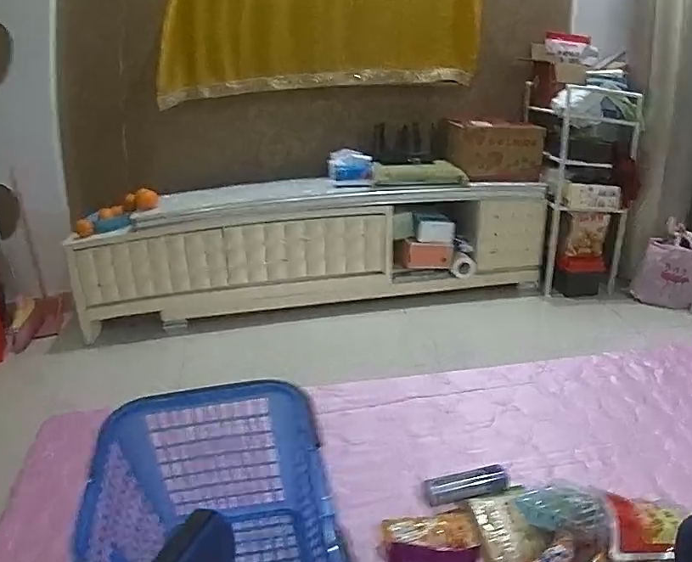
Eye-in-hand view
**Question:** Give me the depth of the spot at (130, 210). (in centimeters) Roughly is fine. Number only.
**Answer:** 165

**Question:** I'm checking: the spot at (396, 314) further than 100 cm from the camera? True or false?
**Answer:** true

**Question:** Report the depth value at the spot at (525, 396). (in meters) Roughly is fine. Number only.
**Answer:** 0.59

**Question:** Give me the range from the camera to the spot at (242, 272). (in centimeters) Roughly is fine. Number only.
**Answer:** 170

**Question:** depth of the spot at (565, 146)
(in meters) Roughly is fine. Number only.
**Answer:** 1.64

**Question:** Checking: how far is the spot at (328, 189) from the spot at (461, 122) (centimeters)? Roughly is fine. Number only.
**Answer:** 56

